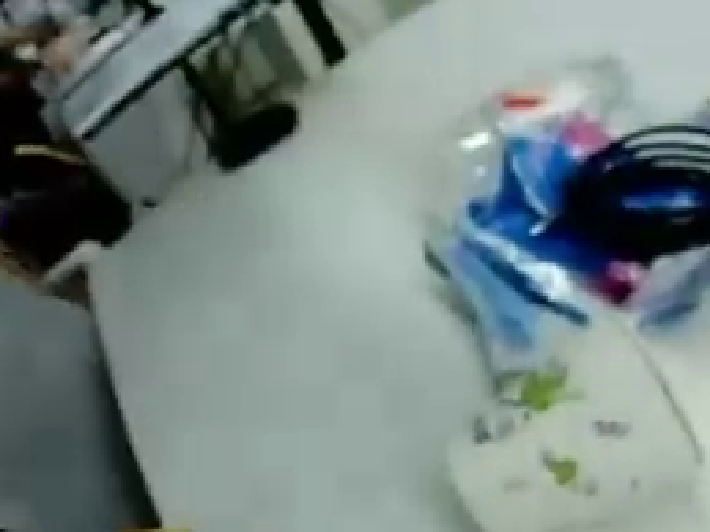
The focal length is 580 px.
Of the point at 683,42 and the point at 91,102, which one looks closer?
the point at 683,42

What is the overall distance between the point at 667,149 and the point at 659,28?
22.5 centimetres

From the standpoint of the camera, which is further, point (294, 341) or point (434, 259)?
point (294, 341)

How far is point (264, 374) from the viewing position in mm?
357

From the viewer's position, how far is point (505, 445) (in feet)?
0.610

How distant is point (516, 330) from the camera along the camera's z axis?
0.879 feet

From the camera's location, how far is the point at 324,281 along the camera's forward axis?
395 millimetres

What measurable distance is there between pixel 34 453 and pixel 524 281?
32.6 cm

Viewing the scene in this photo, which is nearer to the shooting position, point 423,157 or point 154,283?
point 423,157

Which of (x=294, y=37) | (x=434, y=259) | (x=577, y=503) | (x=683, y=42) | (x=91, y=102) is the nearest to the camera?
(x=577, y=503)

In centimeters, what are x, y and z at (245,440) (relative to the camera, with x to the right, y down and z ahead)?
(-6.6, 10.0, 32.6)

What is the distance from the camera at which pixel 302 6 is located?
739 millimetres

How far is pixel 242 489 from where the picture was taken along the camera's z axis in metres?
0.301

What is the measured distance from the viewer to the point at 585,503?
0.173 metres

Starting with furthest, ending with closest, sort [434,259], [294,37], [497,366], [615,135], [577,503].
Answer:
[294,37] → [615,135] → [434,259] → [497,366] → [577,503]

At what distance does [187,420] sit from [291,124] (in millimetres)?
345

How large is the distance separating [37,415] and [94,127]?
0.987 feet

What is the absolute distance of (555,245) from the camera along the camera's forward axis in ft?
0.941

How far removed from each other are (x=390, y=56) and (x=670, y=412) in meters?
0.558

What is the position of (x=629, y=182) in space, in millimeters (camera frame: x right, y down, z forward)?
(146, -46, 286)

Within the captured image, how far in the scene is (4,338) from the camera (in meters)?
0.395

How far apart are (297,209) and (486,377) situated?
0.252 m

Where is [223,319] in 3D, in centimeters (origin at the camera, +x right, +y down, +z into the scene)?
(-9.8, 3.9, 42.2)
